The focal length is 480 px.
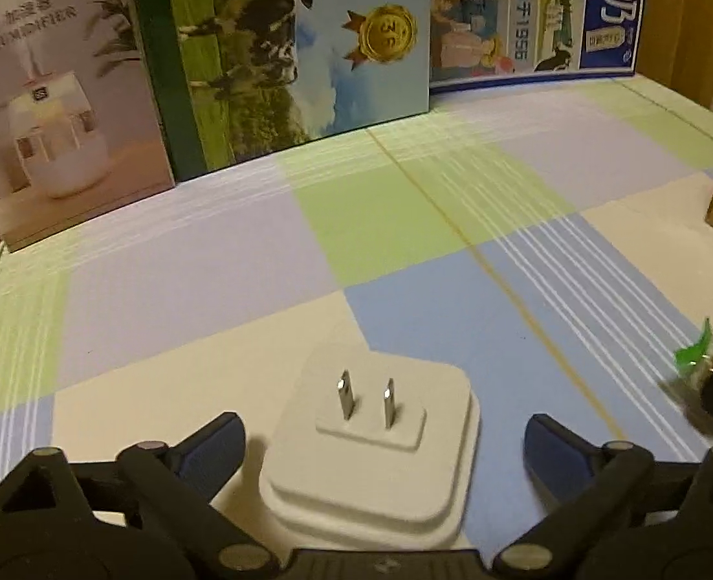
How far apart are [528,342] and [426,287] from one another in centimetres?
5.4

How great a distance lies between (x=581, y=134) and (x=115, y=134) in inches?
13.01

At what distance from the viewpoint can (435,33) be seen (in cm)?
35.6

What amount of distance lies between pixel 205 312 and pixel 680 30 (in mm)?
810

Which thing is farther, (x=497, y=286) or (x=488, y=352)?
(x=497, y=286)

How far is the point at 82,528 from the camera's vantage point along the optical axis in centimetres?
5.9

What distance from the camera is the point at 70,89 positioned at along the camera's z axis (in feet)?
0.767

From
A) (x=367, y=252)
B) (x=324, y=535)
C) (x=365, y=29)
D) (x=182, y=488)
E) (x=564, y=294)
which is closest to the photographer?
(x=182, y=488)

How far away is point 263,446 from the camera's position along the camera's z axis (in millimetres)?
166

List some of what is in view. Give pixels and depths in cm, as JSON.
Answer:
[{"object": "candy", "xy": [696, 355], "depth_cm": 14.4}, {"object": "humidifier box", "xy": [43, 105], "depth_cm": 23.0}, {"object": "white plug adapter", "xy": [375, 447], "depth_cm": 13.2}]

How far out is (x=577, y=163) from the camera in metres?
0.297

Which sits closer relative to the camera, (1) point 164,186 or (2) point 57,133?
(2) point 57,133

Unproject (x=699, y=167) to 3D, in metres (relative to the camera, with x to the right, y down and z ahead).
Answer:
(0.259, -0.096, 0.294)

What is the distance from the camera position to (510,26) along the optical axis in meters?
0.369

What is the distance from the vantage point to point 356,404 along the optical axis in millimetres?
141

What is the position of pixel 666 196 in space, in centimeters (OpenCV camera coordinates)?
(20.1, -6.3, 26.6)

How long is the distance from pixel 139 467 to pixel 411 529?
0.075m

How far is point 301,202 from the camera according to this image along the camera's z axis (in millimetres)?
278
